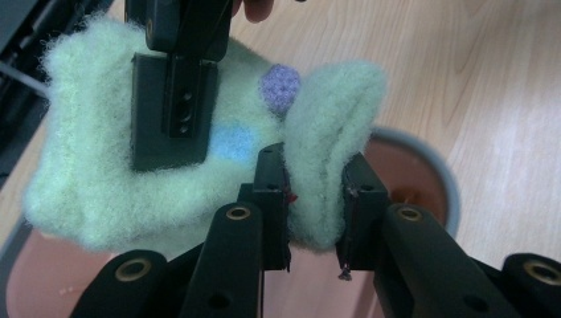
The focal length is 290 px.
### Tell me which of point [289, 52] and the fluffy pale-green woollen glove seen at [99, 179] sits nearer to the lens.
the fluffy pale-green woollen glove seen at [99, 179]

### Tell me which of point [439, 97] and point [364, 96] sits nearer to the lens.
point [364, 96]

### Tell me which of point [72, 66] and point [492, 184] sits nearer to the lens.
point [72, 66]

